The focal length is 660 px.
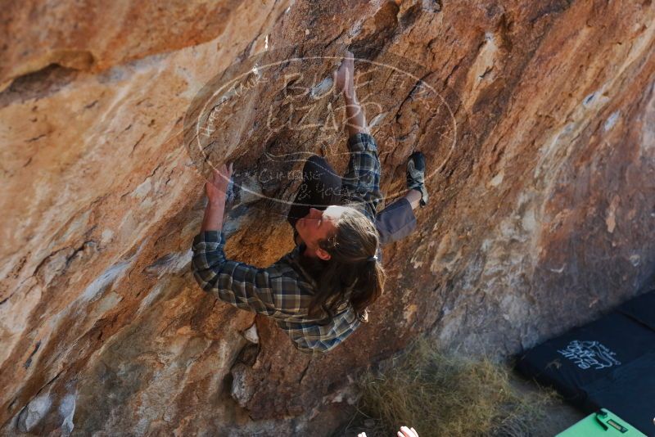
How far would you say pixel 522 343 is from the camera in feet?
12.3

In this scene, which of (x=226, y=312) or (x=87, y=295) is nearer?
(x=87, y=295)

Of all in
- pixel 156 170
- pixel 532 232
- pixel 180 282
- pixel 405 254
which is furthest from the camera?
pixel 532 232

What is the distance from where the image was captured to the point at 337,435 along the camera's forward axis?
315cm

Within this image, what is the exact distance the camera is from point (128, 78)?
1.36m

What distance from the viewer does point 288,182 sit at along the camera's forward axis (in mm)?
2371

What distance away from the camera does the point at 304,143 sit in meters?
2.33

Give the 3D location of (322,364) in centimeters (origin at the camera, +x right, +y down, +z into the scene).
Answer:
(-2, 67, 306)

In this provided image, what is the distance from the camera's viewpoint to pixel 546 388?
11.5ft

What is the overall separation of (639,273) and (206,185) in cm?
340

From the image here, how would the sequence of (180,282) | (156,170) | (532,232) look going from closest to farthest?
(156,170) < (180,282) < (532,232)

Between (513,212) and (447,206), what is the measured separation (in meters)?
0.61

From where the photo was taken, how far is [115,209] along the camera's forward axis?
1.72 meters

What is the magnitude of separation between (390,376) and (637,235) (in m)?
2.08

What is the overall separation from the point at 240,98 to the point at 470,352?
2.24 m

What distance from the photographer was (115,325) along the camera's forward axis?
2.37 meters

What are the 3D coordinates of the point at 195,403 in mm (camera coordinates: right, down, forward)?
(-559, 780, 2801)

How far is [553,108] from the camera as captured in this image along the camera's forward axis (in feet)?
9.70

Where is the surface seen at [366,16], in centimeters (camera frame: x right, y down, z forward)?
(13, -67, 220)

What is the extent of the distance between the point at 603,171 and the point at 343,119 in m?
2.16

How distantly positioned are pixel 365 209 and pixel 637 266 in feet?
9.58

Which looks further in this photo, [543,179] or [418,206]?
[543,179]
